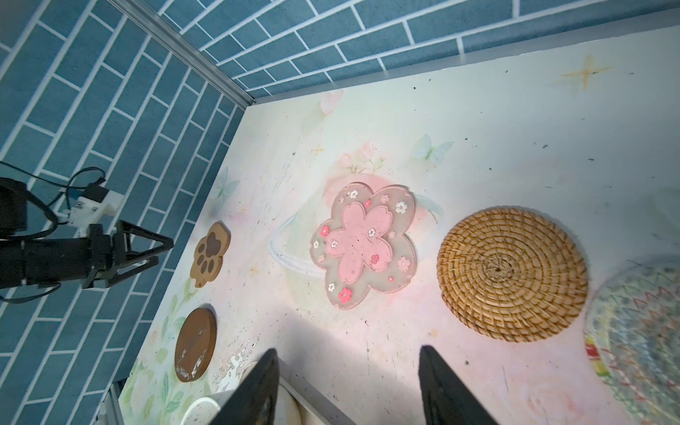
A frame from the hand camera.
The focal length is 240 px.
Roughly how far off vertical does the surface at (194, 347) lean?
89°
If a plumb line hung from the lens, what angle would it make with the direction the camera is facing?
41°
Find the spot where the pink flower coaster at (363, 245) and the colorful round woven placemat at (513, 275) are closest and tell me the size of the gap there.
1.0 in
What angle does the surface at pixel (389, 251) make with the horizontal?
1°
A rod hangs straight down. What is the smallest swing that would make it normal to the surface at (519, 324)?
2°
